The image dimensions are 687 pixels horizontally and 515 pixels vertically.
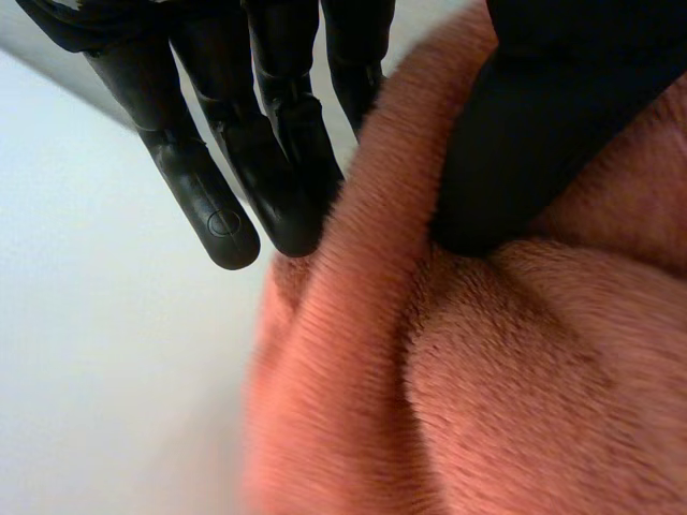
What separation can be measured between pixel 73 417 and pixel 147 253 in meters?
0.153

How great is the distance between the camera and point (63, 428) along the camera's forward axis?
35.2 cm

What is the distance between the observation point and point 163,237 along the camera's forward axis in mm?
410

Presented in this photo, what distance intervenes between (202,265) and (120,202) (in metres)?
0.104

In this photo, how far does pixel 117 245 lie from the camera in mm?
395

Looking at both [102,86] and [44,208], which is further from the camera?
[102,86]

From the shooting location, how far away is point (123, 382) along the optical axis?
366mm

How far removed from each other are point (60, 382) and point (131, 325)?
0.228 feet

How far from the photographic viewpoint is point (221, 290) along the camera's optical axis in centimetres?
40.5

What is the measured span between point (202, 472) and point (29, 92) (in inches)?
17.04

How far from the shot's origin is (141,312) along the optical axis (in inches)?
15.16

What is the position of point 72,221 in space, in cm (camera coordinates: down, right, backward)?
(-3.7, -25.5, -39.1)

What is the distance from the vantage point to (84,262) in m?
0.383

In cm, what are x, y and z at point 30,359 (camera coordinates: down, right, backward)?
(8.3, -26.4, -35.1)

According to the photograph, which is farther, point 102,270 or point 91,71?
point 91,71

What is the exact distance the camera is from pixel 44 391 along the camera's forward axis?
347 mm

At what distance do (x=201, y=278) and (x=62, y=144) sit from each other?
0.205 metres

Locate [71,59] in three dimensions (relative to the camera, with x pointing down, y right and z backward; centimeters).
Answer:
(-22.6, -30.6, -46.8)

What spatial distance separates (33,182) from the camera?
1.301 ft

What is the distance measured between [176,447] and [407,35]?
1.465 feet

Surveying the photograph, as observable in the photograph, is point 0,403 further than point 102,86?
No
